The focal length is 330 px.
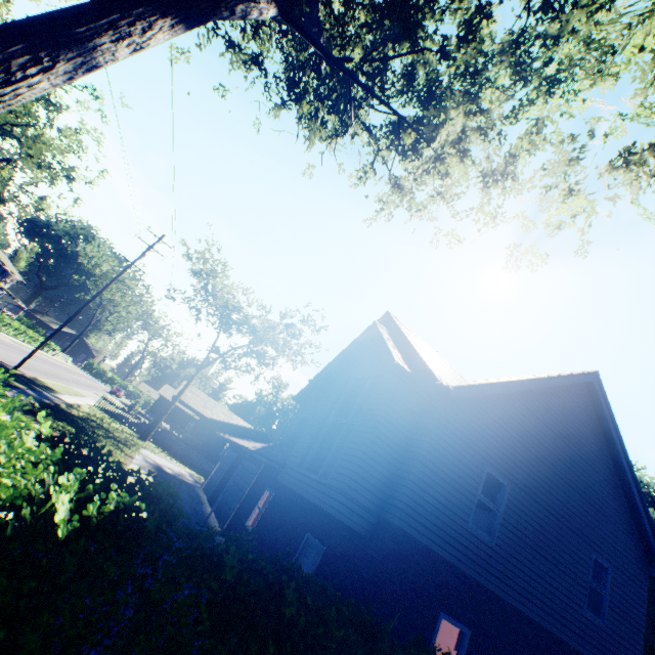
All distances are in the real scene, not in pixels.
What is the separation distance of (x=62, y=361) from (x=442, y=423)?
71.8 m

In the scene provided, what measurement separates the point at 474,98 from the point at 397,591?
9.44 m

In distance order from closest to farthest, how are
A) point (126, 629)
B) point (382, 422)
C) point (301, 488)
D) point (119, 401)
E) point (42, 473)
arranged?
1. point (42, 473)
2. point (126, 629)
3. point (382, 422)
4. point (301, 488)
5. point (119, 401)

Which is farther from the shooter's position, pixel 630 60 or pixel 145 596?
pixel 630 60

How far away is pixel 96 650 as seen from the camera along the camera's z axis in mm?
4430

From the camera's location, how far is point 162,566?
306cm

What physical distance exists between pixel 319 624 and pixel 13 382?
68.6 feet

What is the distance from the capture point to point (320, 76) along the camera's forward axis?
28.8 feet

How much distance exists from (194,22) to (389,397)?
7.96 m

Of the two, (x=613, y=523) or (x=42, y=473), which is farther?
(x=613, y=523)

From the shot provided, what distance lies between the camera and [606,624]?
956 centimetres

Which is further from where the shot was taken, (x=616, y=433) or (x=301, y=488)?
(x=616, y=433)

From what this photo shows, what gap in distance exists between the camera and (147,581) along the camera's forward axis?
689 centimetres

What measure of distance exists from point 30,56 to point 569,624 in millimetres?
15221

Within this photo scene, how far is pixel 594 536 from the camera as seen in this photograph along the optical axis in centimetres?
1016

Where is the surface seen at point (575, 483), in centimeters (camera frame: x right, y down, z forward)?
(782, 492, 1032)

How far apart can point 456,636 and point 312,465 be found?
1067cm

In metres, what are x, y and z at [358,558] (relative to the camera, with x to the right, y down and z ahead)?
(0.70, 5.21, 7.39)

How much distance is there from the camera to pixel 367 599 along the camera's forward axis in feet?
22.0

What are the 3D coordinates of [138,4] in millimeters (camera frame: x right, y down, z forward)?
(-2011, -3439, 3488)

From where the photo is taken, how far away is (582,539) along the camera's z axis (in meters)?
9.91

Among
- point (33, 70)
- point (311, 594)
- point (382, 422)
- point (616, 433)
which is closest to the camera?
point (33, 70)

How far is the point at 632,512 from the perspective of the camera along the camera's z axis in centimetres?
1116
